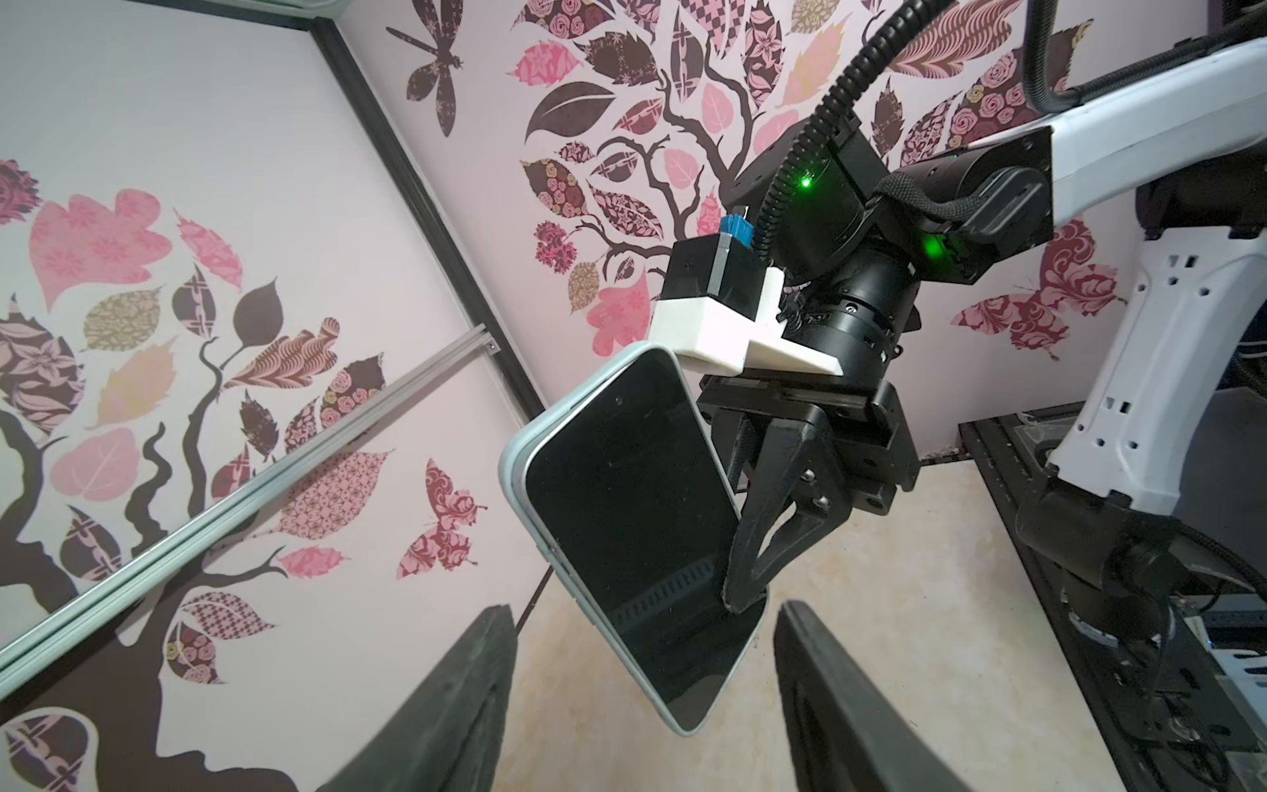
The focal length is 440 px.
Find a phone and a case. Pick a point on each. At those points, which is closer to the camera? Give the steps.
Phone: at (637, 522), depth ~ 16.0 cm
Case: at (515, 480), depth ~ 13.1 cm
Comparison: 13.1 < 16.0
Answer: case
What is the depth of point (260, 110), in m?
0.62
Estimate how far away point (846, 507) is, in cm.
21.6
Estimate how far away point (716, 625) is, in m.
0.19
